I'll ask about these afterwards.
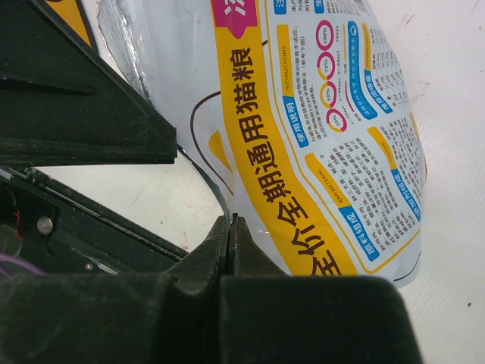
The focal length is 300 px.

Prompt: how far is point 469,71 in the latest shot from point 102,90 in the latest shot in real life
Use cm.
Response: It comes to 38.9 cm.

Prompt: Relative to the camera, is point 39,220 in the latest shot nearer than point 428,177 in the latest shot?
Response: No

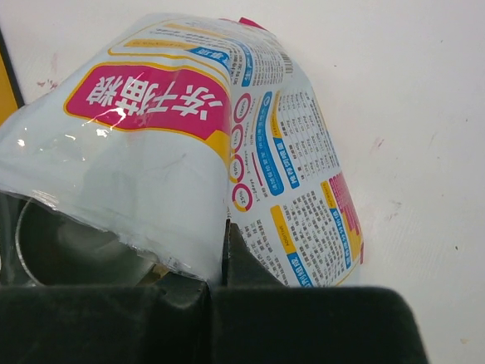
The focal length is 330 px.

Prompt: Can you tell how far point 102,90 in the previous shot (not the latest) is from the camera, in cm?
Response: 11.1 cm or so.

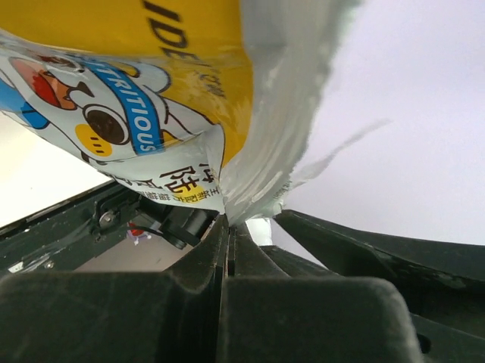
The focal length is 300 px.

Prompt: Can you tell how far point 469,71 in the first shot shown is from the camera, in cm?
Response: Point 469,71 in the first shot shown sits about 33.2 cm away.

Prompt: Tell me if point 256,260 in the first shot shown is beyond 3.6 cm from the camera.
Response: Yes

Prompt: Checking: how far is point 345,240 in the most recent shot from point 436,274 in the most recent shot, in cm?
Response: Around 4.6 cm, point to point.

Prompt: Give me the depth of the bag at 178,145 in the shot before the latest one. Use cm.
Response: Roughly 11.8 cm.

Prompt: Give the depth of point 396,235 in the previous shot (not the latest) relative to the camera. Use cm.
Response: I'd estimate 39.6 cm.

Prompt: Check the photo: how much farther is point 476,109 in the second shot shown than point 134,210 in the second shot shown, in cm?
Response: 30.9 cm farther.

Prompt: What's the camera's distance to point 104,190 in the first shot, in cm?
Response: Depth: 46.1 cm.

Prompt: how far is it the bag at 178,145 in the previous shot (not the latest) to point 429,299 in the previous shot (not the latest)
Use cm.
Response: About 40.0 cm.

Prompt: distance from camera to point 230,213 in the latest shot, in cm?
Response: Depth: 13.9 cm.

